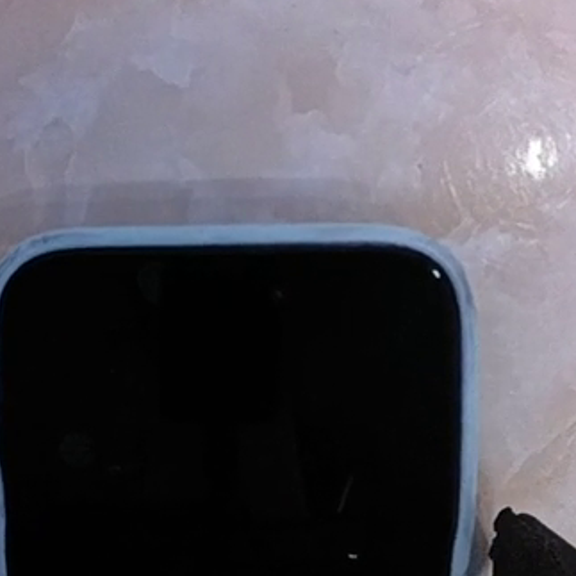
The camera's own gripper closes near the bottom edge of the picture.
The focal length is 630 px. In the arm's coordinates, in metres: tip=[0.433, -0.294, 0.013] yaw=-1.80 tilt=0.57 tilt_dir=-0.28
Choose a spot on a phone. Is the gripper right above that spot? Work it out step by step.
Phone: pixel (230, 416)
Where the gripper would land: (227, 564)
Error right in the image ≈ 0.001 m
Error up in the image ≈ 0.025 m
Image right, in the arm's axes = (cos(yaw), sin(yaw)) = (cos(-1.80), sin(-1.80)) = (-0.227, -0.974)
Image up, in the arm's axes = (-sin(yaw), cos(yaw)) = (0.974, -0.227)
Move = error right · image right + error up · image up = 0.001 · (-0.227, -0.974) + 0.025 · (0.974, -0.227) = (0.024, -0.007) m
New position = tip + move = (0.433, -0.294) + (0.024, -0.007) = (0.457, -0.301) m
Length of the move = √(0.024² + (-0.007)²) = 0.025 m
Lined up (within 0.02 m)? 0.025 ≥ 0.02, so no
